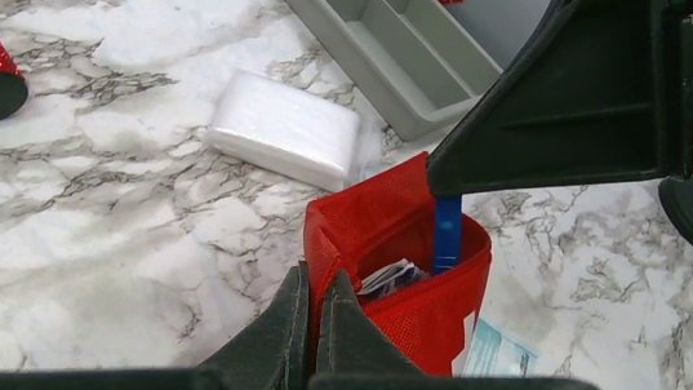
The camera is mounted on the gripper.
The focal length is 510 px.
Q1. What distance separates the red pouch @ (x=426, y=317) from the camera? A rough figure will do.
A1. The depth is 18 cm.

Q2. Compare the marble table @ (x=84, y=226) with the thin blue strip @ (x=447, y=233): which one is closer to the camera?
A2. The thin blue strip is in front.

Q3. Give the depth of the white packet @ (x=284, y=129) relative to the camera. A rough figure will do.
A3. Close to 34 cm.

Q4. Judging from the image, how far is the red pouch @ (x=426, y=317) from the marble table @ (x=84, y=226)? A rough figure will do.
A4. That's roughly 20 cm.

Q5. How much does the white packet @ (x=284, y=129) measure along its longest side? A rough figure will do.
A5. Best guess, 12 cm.

